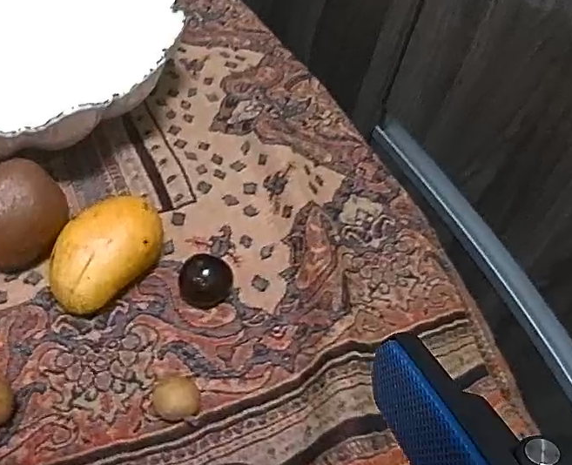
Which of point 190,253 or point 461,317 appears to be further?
point 461,317

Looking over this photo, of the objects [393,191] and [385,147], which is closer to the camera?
[393,191]

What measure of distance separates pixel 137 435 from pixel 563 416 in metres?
0.379

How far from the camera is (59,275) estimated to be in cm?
26.0

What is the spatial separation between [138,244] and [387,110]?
331 millimetres

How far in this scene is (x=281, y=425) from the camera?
26.4 cm

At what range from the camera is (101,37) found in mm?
406

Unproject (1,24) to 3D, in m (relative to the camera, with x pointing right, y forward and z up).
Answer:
(-0.245, 0.399, 0.184)

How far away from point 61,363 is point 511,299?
1.229 feet

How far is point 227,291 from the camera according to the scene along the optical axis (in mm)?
297

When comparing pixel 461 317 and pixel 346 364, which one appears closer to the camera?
pixel 346 364

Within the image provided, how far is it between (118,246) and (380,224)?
0.178 metres

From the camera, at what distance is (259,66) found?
0.447 metres

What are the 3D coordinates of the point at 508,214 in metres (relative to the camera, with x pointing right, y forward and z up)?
(0.193, 0.434, 0.011)

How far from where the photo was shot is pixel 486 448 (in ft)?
0.263

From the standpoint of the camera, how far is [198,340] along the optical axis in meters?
0.283

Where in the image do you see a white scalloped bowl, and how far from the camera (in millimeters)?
(56, 128), 279 millimeters

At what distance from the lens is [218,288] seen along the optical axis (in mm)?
291
